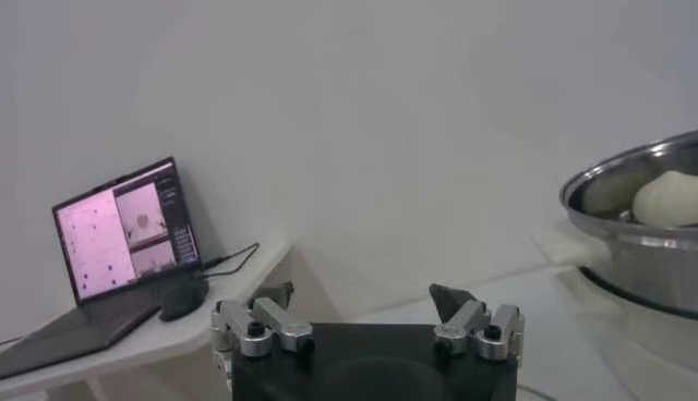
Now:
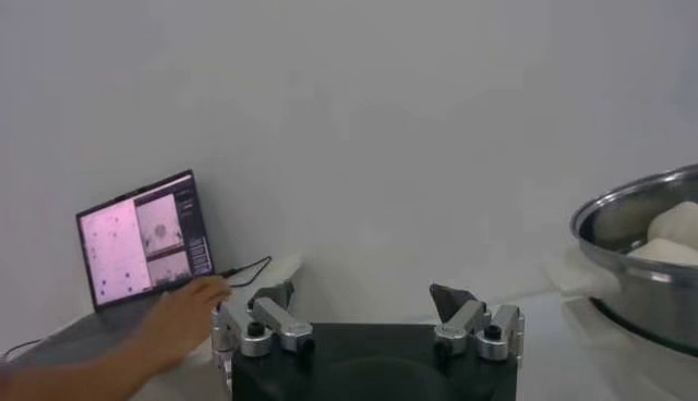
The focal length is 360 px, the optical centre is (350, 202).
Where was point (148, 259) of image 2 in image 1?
[131, 251]
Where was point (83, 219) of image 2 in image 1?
[60, 212]
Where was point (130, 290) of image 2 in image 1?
[114, 283]
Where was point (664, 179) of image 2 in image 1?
[650, 150]
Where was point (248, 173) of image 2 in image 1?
[231, 159]
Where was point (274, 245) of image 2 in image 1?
[259, 231]
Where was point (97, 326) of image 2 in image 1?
[80, 320]
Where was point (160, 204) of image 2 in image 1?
[141, 193]
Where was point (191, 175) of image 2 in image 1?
[172, 163]
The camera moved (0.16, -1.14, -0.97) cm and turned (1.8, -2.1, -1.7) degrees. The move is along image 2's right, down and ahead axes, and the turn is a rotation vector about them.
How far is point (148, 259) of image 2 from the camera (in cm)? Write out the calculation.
Same point in image 1: (131, 251)
Lens distortion: small
Corrected for the turn = (131, 251) rotated by (-1.8, 2.1, 1.7) degrees = (146, 255)
Shift in y = 255 - 259 = -4 px, too small to triangulate
Depth ≈ 81.8 cm
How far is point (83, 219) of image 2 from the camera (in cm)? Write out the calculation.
Same point in image 1: (60, 212)
Lens distortion: small
Corrected for the turn = (60, 212) rotated by (-1.8, 2.1, 1.7) degrees = (81, 215)
Shift in y = 215 - 219 = -4 px, too small to triangulate
Depth ≈ 88.2 cm
